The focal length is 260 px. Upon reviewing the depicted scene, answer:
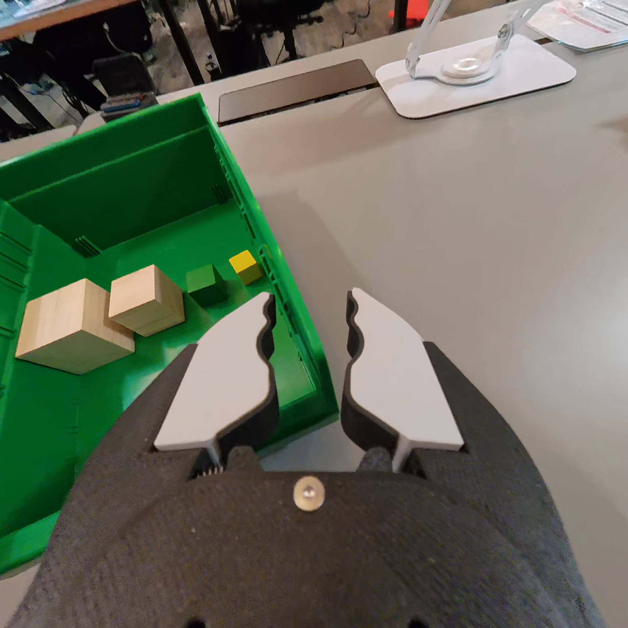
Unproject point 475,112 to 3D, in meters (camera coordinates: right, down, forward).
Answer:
(0.204, -0.255, 0.333)

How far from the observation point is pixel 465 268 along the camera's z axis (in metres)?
0.228

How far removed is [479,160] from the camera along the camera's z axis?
290mm

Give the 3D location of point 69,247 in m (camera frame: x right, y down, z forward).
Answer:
(-0.267, -0.072, 0.288)

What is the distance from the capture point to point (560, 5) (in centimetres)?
43.3

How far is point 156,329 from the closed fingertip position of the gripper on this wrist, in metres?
0.167

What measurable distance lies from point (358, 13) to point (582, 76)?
3386 mm

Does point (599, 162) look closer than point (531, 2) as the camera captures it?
Yes

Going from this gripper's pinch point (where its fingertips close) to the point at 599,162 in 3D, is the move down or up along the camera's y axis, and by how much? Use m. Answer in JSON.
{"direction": "up", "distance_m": 0.141}

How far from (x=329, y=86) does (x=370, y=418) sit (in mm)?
531

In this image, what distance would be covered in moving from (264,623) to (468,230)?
11.30 inches

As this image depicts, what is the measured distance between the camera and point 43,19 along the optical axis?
1.066 meters

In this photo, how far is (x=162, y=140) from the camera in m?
0.250

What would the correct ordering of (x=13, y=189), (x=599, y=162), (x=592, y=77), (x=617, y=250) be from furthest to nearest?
(x=592, y=77), (x=599, y=162), (x=13, y=189), (x=617, y=250)

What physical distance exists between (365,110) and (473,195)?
0.219 meters

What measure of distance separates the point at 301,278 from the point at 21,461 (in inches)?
9.08

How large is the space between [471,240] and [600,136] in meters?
0.202

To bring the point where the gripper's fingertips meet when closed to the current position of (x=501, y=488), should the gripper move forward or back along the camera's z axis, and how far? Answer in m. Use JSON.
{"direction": "back", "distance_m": 0.090}

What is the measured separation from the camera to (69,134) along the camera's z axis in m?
0.495

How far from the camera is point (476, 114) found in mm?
332

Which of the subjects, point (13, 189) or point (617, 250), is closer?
point (617, 250)

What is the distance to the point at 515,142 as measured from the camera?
29.5 cm

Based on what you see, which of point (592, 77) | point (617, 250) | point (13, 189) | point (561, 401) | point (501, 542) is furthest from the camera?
point (592, 77)

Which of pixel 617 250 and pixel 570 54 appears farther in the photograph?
pixel 570 54

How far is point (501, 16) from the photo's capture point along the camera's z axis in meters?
0.448

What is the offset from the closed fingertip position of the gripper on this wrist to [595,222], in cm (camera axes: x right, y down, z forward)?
(24.7, -7.0, 8.6)

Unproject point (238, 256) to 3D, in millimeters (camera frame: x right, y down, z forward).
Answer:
(-68, -52, 238)
